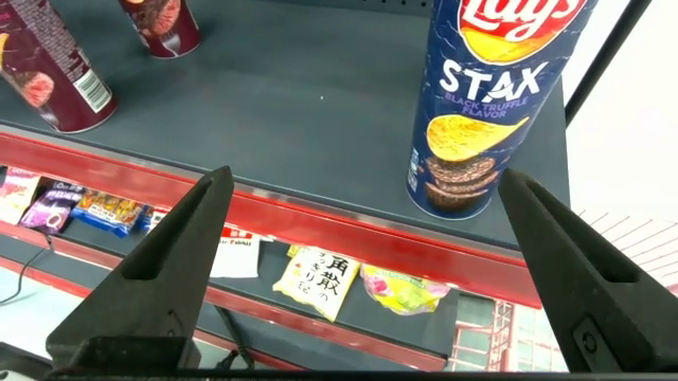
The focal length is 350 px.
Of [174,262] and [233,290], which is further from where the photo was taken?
[233,290]

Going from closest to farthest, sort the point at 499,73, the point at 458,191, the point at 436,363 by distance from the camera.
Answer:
the point at 499,73 < the point at 458,191 < the point at 436,363

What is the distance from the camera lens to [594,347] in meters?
0.075

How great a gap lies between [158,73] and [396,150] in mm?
282

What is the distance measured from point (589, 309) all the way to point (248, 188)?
9.58 inches

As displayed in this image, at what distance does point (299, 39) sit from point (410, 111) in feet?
0.586

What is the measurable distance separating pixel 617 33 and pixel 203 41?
1.951 ft

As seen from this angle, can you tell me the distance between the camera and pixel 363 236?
0.265 m

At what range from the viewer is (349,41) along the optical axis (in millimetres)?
405

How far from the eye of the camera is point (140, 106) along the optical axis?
35.3 cm

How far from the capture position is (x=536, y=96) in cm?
16.1

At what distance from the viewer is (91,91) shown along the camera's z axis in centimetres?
31.7

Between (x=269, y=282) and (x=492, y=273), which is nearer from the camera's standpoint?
(x=492, y=273)

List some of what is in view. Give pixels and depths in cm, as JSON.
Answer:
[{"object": "dark blue canister", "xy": [489, 101], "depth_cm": 16.4}]

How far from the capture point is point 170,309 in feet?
0.258

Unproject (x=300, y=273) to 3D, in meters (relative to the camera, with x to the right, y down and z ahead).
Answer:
(-0.066, 0.156, 0.643)

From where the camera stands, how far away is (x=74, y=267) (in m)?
1.125

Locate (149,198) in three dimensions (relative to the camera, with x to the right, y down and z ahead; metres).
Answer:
(-0.170, 0.008, 0.317)
